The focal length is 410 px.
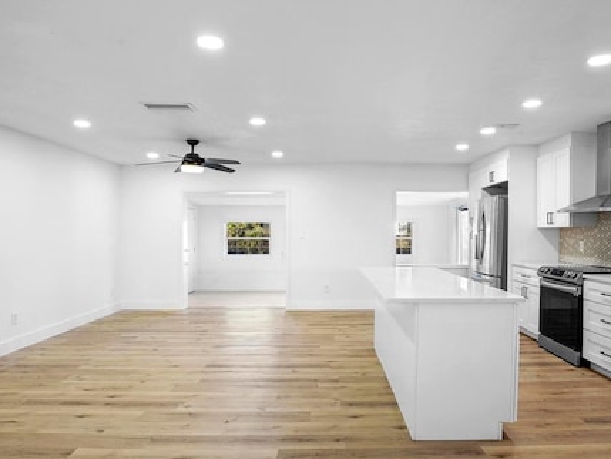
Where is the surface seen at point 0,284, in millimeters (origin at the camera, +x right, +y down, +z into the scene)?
(-3215, 587, 4525)

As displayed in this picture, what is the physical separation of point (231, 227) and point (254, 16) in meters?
8.33

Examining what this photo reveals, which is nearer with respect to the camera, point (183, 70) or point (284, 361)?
point (183, 70)

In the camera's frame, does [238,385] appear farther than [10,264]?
No

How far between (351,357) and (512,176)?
3207mm

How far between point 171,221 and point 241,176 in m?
1.44

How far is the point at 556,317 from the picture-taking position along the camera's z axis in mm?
4142

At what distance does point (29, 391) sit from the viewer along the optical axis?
352 cm

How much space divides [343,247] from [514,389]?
455 cm

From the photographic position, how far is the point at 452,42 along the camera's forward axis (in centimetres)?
241

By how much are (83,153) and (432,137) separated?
16.0 ft

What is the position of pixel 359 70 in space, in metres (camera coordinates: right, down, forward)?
(0.39, -1.12, 2.87)

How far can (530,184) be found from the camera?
17.0 ft

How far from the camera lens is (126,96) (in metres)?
3.56

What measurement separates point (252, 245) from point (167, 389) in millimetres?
6830

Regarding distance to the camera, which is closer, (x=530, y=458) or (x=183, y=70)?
(x=530, y=458)

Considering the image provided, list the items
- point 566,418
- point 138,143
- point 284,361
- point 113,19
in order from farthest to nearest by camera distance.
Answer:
point 138,143 → point 284,361 → point 566,418 → point 113,19

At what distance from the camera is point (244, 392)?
11.1 ft

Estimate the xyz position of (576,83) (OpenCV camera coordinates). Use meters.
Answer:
(2.08, -1.12, 3.00)

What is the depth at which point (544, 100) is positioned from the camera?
3.42 meters

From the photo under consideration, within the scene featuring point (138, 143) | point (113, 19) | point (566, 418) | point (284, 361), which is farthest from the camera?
point (138, 143)

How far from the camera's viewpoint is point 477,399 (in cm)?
250

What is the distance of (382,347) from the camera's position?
386 centimetres
